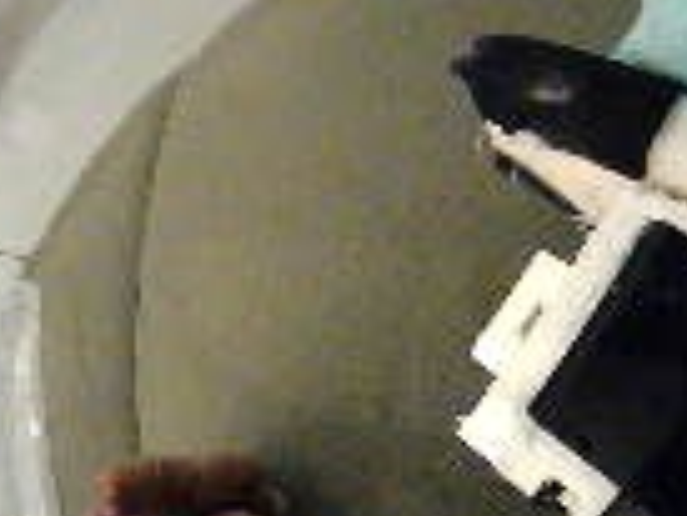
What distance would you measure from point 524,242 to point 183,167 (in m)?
0.256

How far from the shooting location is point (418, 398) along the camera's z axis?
4.91 inches

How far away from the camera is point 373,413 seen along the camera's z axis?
0.133 meters

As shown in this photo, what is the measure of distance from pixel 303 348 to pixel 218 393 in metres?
0.064

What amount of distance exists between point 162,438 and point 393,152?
0.700 ft

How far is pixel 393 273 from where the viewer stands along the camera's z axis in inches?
5.85

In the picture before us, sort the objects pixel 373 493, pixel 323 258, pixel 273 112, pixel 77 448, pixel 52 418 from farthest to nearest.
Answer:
pixel 52 418 > pixel 77 448 > pixel 273 112 > pixel 323 258 > pixel 373 493

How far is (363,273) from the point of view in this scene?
0.157 m

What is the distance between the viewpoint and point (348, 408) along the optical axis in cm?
14.0

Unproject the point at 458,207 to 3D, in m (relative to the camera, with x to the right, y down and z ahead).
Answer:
(0.042, -0.020, 0.141)

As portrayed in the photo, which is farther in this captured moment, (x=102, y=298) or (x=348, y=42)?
(x=102, y=298)

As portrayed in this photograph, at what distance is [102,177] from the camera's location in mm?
428

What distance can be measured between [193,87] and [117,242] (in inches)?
6.00

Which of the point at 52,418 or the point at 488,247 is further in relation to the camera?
the point at 52,418

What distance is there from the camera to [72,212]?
482mm

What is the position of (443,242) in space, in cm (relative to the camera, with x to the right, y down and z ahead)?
(3.7, -0.7, 14.0)

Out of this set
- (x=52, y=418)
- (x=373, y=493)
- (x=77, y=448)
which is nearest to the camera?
(x=373, y=493)

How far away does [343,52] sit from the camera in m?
0.219

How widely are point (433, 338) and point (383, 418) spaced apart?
3.6 cm

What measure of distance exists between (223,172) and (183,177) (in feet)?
0.182

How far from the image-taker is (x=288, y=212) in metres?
0.197

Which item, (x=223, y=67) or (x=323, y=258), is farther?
(x=223, y=67)

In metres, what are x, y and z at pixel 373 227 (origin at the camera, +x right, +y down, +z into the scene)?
(0.012, -0.013, 0.162)
